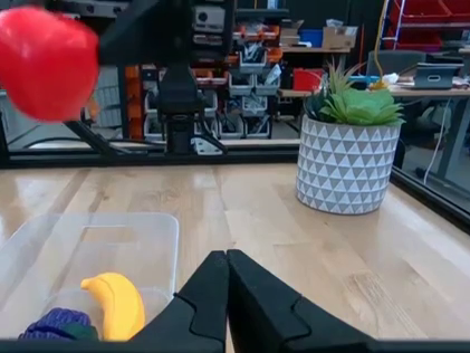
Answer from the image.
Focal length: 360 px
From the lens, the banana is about 31 centimetres away.
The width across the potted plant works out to 12 centimetres.
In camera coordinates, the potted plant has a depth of 46 centimetres.
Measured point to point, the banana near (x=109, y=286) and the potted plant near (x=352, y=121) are 36 centimetres apart.
